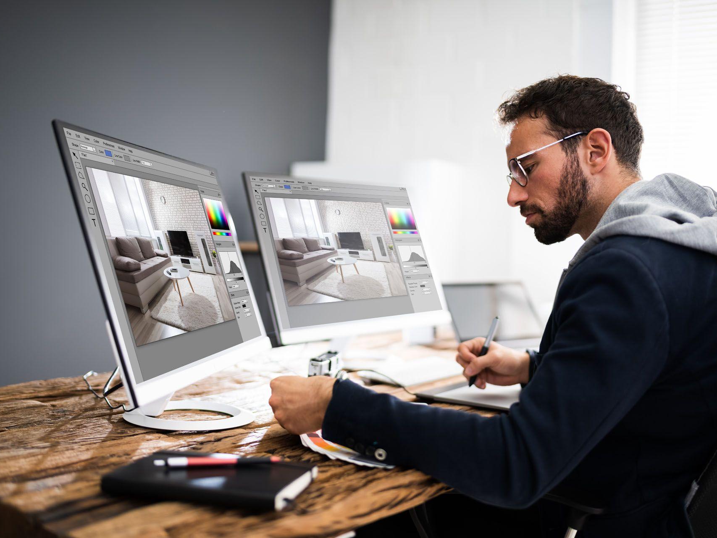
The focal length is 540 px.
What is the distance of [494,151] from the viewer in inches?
91.0

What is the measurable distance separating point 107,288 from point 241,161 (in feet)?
5.59

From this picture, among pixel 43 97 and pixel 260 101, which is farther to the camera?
pixel 260 101

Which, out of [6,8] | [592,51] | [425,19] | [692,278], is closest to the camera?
[692,278]

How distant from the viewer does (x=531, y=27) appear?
7.23ft

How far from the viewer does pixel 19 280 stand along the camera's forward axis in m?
1.74

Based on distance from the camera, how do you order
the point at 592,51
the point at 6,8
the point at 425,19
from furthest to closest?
1. the point at 425,19
2. the point at 592,51
3. the point at 6,8

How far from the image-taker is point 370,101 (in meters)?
2.65

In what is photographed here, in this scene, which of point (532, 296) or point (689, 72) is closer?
point (689, 72)

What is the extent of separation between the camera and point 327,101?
9.15 ft

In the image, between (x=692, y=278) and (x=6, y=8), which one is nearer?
(x=692, y=278)

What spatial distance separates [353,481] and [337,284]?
68 cm

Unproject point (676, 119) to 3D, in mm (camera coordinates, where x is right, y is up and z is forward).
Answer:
(1108, 522, 1869)

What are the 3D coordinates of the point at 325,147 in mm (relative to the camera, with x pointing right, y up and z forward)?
(-168, 627, 2812)

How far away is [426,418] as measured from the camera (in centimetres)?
78

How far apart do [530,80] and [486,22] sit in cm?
33

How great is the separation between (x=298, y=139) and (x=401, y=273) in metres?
1.41

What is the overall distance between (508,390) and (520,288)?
35.8 inches

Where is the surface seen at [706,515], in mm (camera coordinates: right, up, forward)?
(526, -372, 807)

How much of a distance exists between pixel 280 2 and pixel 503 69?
110 cm

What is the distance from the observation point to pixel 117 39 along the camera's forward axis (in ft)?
6.42

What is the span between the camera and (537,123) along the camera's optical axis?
44.1 inches

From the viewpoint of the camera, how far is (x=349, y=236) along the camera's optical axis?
1.43 m
